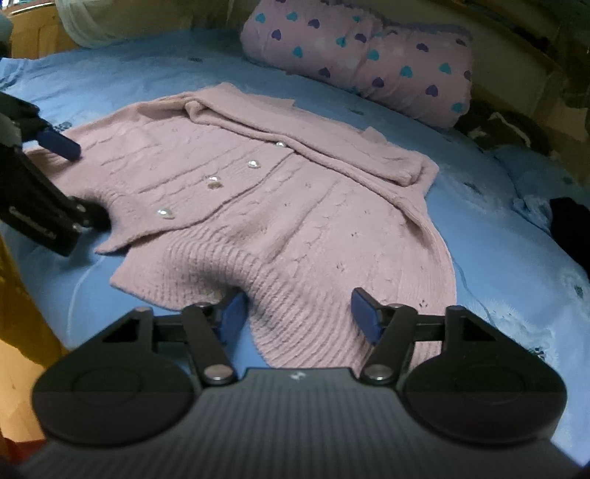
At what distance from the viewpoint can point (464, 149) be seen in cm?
75.1

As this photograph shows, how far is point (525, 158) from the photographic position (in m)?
0.69

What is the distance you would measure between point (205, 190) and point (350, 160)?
0.18 m

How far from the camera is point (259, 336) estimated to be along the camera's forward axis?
0.12 metres

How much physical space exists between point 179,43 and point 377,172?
1263 millimetres

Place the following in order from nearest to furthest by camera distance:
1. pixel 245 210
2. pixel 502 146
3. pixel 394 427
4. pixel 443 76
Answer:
1. pixel 394 427
2. pixel 245 210
3. pixel 443 76
4. pixel 502 146

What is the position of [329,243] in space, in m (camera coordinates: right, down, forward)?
(0.023, 0.012, 0.214)

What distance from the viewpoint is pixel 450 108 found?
0.73 meters

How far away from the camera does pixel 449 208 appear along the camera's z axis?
0.34 m

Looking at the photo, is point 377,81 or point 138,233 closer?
point 138,233

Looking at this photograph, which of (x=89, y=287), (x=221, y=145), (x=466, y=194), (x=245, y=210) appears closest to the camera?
(x=89, y=287)

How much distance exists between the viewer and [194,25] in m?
1.14

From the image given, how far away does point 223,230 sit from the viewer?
0.19 m

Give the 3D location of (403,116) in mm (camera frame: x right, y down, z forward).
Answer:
(353, -382, 827)

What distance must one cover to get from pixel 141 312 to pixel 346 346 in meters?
0.10

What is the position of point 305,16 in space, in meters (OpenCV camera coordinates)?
(0.020, -0.741, 0.743)

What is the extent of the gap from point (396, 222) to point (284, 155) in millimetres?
150

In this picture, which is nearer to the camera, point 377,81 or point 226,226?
point 226,226

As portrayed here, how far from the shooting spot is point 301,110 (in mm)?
499

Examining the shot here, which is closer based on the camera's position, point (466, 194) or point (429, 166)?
point (429, 166)

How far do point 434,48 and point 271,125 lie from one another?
0.75m

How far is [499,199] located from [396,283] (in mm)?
457

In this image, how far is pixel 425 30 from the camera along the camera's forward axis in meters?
0.73
